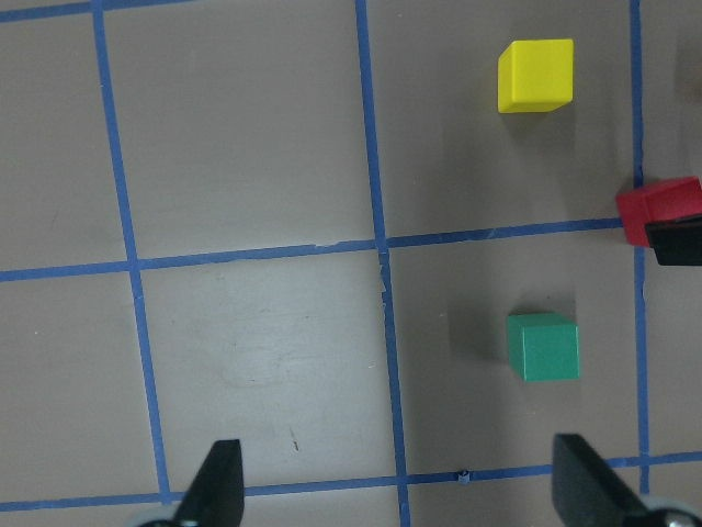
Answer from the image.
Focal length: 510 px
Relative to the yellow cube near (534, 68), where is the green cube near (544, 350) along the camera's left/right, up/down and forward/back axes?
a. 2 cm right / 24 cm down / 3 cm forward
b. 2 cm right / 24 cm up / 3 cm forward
a
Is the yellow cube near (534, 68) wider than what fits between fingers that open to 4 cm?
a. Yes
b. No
a
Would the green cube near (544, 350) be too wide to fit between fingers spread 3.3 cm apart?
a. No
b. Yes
b
